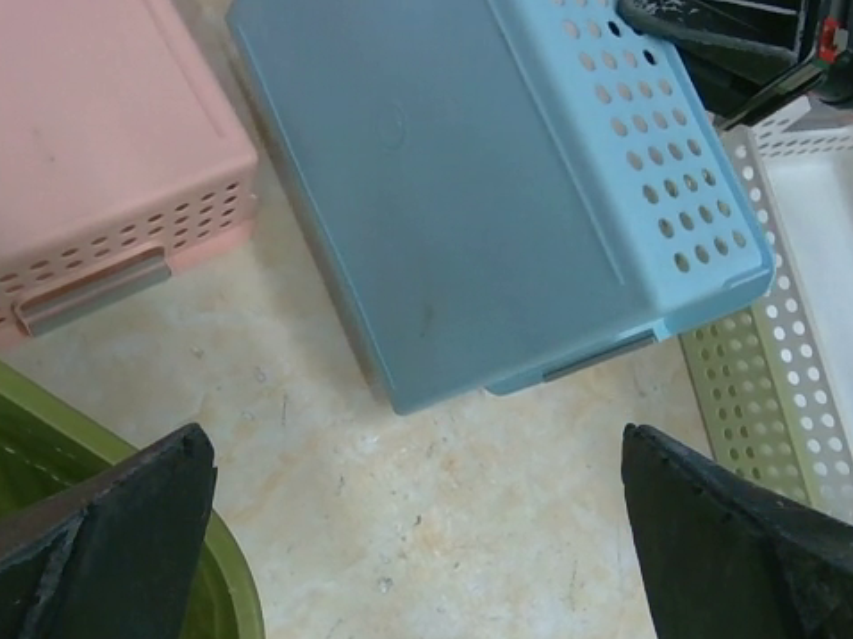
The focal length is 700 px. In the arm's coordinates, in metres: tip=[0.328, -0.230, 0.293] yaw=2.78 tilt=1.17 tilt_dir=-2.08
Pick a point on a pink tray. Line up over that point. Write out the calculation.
Pink tray: at (45, 156)
Spot straight below the gripper: (266, 512)
Error right in the image ~ -0.122 m
Error up in the image ~ 0.152 m
Image right, in the arm's axes = (cos(yaw), sin(yaw)) = (cos(2.78), sin(2.78)) = (-0.935, 0.354)
Image up, in the arm's axes = (-sin(yaw), cos(yaw)) = (-0.354, -0.935)
Move = error right * image right + error up * image up = -0.122 * (-0.935, 0.354) + 0.152 * (-0.354, -0.935) = (0.060, -0.185) m
New position = tip + move = (0.328, -0.230) + (0.060, -0.185) = (0.388, -0.415) m
Length of the move = sqrt(0.060**2 + (-0.185)**2) = 0.194 m
Already lined up (within 0.02 m)? 0.194 >= 0.02, so no
